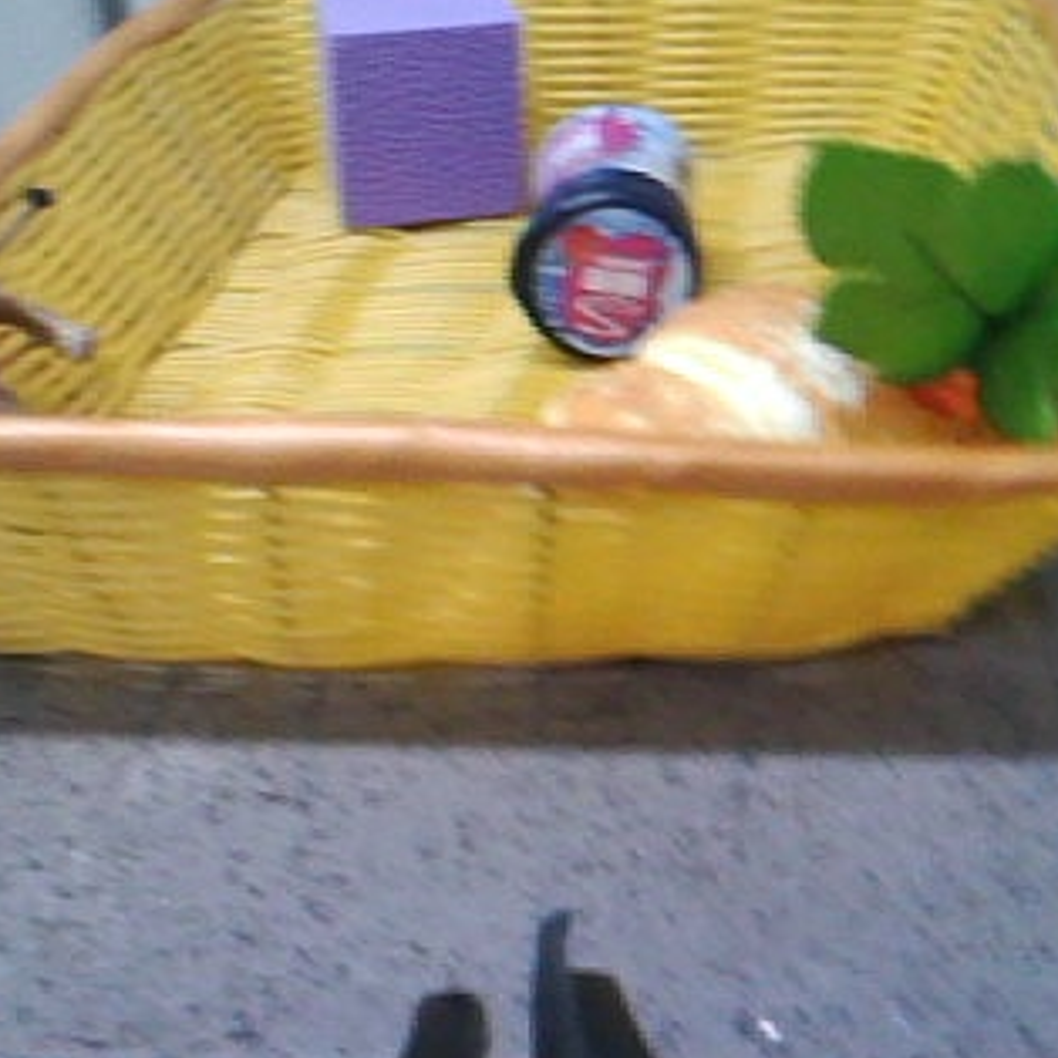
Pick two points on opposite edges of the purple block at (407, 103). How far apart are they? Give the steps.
Real size ≈ 6.0 cm
Edge pixels: (328, 110), (519, 94)
Apparent size = √((519 - 328)² + (110 - 94)²) = 192 px
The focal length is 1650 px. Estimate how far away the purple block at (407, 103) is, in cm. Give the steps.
Distance = focal length × real size / apparent size = 1650 × 6.0 / 192 = 51.6 cm
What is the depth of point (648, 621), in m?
0.293
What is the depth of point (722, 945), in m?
0.249
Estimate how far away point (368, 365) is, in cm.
46.3
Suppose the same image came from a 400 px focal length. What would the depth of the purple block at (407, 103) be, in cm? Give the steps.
Distance = focal length × real size / apparent size = 400 × 6.0 / 192 = 12.5 cm
